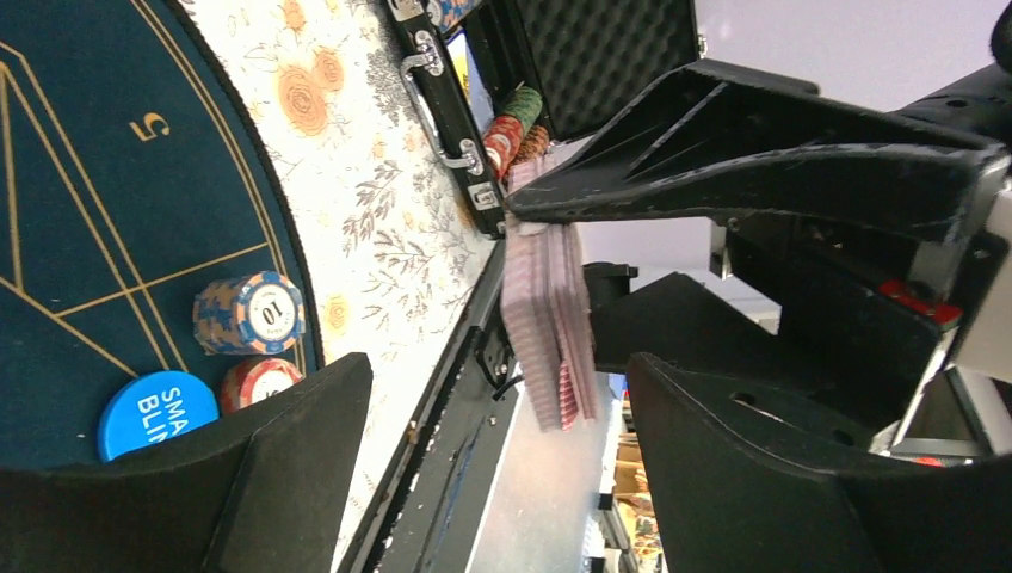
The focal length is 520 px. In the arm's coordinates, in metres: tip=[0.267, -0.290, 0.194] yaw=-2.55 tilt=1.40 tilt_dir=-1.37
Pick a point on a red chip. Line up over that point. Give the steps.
Red chip: pixel (261, 376)
Spot straight below the gripper: (138, 378)
Gap right in the image ≈ 0.053 m
Gap up in the image ≈ 0.005 m
Image right, in the arm's axes = (cos(yaw), sin(yaw)) = (cos(-2.55), sin(-2.55)) = (-0.830, -0.558)
Image up, in the arm's axes = (-sin(yaw), cos(yaw)) = (0.558, -0.830)
Move = gap right × image right + gap up × image up = 0.053 × (-0.830, -0.558) + 0.005 × (0.558, -0.830) = (-0.041, -0.034) m
Goal = tip + move = (0.267, -0.290) + (-0.041, -0.034) = (0.226, -0.324) m
Length of the move = √((-0.041)² + (-0.034)²) = 0.053 m
Lined up before moving (within 0.02 m)? 0.053 ≥ 0.02, so no
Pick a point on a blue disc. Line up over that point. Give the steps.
Blue disc: pixel (162, 405)
Spot straight below the gripper: (138, 378)
Gap right in the image ≈ 0.012 m
Gap up in the image ≈ -0.011 m
Image right, in the arm's axes = (cos(yaw), sin(yaw)) = (cos(-2.55), sin(-2.55)) = (-0.830, -0.558)
Image up, in the arm's axes = (-sin(yaw), cos(yaw)) = (0.558, -0.830)
Move = gap right × image right + gap up × image up = 0.012 × (-0.830, -0.558) + (-0.011) × (0.558, -0.830) = (-0.016, 0.002) m
Goal = tip + move = (0.267, -0.290) + (-0.016, 0.002) = (0.251, -0.288) m
Length of the move = √((-0.016)² + 0.002²) = 0.016 m
Lined up before moving (within 0.02 m)? 0.016 < 0.02, so yes
